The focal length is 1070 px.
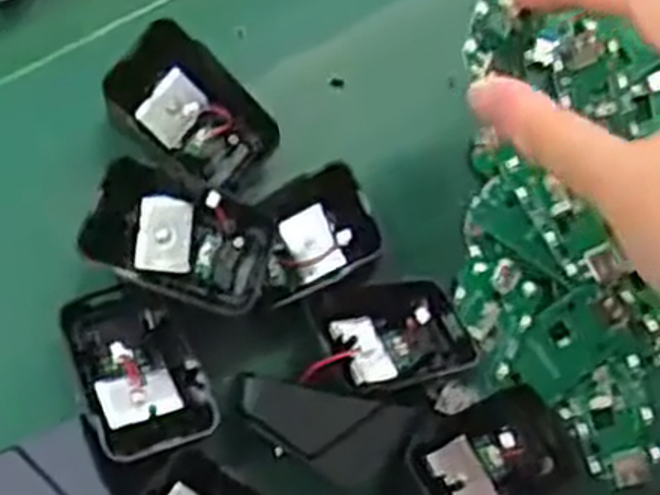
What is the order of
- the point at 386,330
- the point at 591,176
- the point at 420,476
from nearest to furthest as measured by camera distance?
the point at 591,176, the point at 420,476, the point at 386,330

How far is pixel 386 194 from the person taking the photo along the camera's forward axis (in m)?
0.455

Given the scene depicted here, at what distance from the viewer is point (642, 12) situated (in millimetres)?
345

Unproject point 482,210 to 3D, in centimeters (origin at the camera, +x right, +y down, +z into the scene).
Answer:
(6.4, -1.5, 46.0)

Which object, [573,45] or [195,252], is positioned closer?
[195,252]

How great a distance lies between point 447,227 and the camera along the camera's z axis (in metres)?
0.457

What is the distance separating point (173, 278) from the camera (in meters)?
0.405

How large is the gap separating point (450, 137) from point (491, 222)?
41 millimetres

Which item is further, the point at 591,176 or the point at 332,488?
the point at 332,488

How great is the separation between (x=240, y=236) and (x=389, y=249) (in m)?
0.071

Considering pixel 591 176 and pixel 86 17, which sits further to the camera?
pixel 86 17

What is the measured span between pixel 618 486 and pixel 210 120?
22.2 cm

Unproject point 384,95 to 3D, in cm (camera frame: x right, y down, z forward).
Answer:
(2.3, -6.5, 46.4)

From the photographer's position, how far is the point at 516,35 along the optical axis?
37.5cm

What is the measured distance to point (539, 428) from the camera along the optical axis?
16.87 inches

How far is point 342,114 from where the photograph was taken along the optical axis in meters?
0.461

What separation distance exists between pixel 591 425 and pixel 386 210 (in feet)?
0.396

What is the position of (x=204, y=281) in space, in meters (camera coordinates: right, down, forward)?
(-0.048, 0.013, 0.407)

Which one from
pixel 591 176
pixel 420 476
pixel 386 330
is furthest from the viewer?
pixel 386 330

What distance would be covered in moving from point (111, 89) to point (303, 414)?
14.3 centimetres

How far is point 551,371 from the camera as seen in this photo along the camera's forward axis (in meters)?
0.444

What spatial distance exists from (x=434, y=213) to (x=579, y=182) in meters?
0.112

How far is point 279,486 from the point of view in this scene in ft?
1.350
